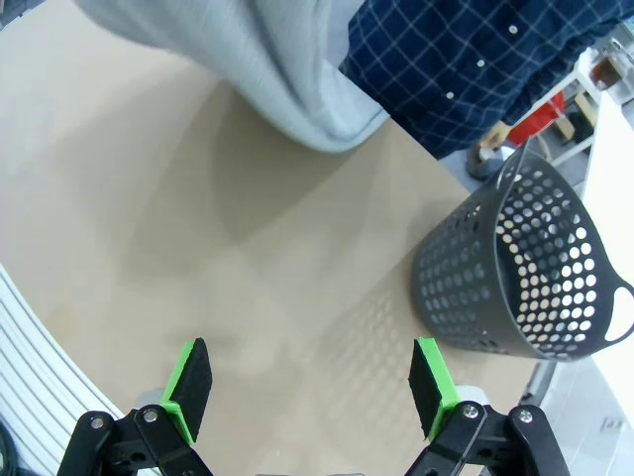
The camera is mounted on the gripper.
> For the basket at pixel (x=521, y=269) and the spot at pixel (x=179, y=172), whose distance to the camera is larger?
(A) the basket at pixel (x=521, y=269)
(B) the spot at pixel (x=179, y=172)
(A)
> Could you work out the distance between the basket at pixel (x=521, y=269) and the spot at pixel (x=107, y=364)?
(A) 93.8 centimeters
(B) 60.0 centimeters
(B)
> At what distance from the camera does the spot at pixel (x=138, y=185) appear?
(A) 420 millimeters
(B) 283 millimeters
(A)
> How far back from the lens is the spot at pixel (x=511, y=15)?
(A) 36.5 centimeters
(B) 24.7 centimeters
(A)
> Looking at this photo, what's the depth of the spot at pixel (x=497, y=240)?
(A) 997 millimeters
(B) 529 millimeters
(B)
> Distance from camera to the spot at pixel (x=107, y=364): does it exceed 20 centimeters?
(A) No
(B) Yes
(B)
